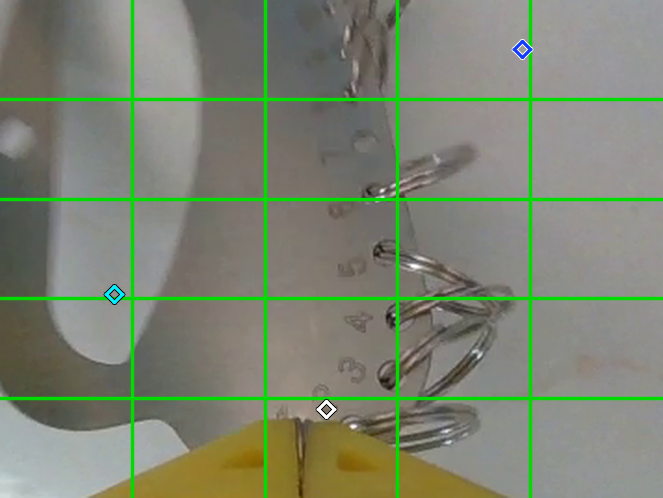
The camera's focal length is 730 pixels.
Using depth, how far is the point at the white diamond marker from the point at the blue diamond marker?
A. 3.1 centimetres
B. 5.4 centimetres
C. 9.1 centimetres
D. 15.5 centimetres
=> C. 9.1 centimetres
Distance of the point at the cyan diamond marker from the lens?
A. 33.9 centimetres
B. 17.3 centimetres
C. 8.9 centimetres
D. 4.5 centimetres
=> B. 17.3 centimetres
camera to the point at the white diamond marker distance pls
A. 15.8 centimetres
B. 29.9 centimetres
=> A. 15.8 centimetres
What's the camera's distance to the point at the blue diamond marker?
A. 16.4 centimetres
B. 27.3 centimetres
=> A. 16.4 centimetres
